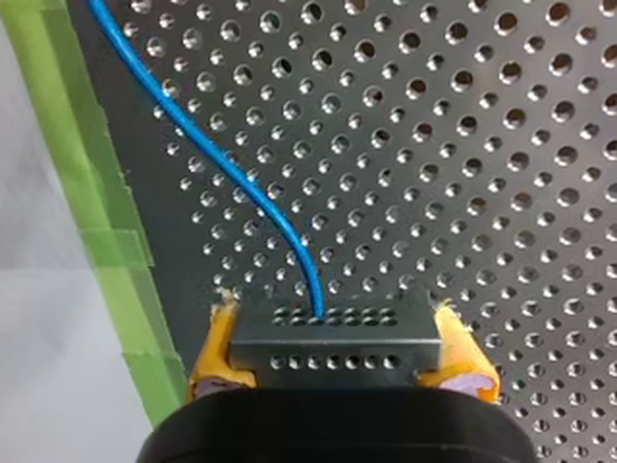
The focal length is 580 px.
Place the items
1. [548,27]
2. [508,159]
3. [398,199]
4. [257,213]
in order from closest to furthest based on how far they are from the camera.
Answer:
1. [548,27]
2. [508,159]
3. [398,199]
4. [257,213]

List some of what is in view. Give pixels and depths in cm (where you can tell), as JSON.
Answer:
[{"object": "perforated metal table", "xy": [540, 145], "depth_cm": 25.9}, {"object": "dark rectangular connector block", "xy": [334, 348], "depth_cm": 10.9}, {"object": "thin blue cable", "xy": [236, 174]}]

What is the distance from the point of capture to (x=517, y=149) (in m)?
0.262

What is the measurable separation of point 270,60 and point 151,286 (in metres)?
0.161

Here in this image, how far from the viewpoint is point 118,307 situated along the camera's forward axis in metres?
0.371

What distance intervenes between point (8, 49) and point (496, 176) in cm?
25.7

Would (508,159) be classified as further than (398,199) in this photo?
No

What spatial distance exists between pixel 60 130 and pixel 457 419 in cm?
30.0

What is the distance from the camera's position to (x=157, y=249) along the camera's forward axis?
1.123ft

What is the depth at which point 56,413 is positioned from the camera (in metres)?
0.445

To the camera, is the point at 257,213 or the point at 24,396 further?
the point at 24,396

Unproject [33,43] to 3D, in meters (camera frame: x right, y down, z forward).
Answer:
(-0.139, -0.095, 0.302)

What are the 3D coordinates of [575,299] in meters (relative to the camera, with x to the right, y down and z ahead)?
(0.134, 0.034, 0.288)

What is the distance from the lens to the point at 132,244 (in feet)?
1.132

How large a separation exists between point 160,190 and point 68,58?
0.259 feet

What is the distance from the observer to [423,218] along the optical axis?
289mm

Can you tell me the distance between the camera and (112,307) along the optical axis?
37.3 cm

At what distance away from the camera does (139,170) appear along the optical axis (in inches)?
12.62
